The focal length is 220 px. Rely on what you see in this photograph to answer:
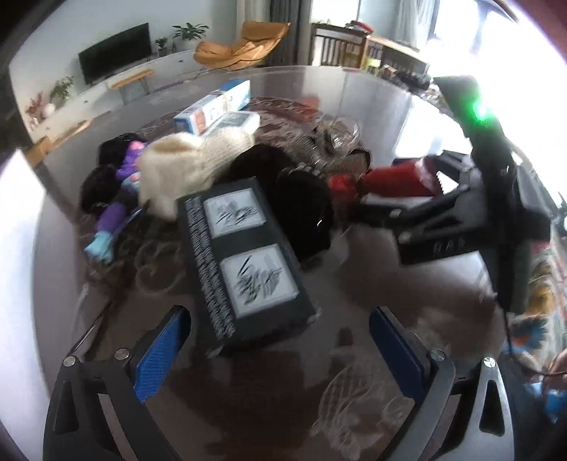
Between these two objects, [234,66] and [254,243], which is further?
[234,66]

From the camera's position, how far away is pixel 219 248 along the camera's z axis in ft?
0.371

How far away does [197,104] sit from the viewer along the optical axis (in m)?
0.215

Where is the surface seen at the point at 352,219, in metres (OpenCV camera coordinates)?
(0.060, -0.021, 0.169)

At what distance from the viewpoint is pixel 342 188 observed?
0.556 ft

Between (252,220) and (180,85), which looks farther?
(180,85)

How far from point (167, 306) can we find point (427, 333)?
0.649 feet

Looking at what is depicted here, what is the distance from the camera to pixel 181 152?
0.148 metres

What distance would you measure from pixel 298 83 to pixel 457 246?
1.558 ft

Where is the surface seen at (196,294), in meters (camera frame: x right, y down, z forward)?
(-0.040, 0.024, 0.101)

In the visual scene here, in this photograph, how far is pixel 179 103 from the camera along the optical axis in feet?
1.055

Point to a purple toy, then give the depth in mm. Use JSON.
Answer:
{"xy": [117, 199], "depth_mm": 150}

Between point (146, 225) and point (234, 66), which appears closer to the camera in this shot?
point (146, 225)

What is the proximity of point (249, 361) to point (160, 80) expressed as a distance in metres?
2.961

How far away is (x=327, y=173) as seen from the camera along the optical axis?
0.179 metres

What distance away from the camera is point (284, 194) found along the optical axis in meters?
0.149

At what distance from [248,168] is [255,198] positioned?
0.049 metres

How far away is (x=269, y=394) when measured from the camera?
111mm
